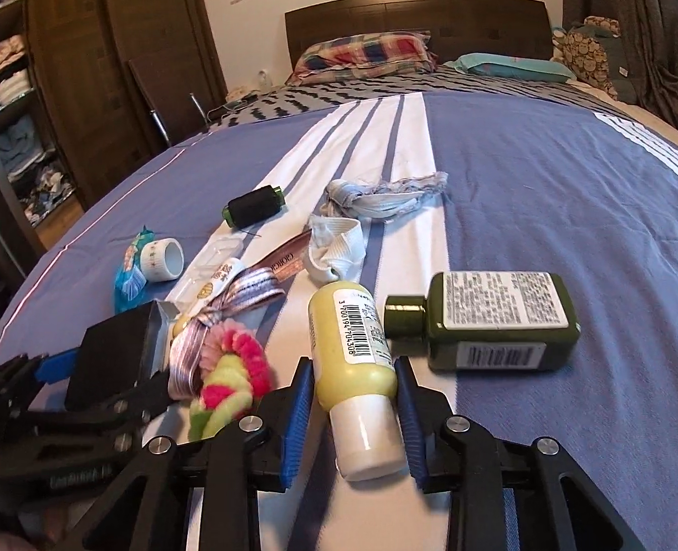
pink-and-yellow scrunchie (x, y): (x=232, y=369)
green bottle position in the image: (x=495, y=321)
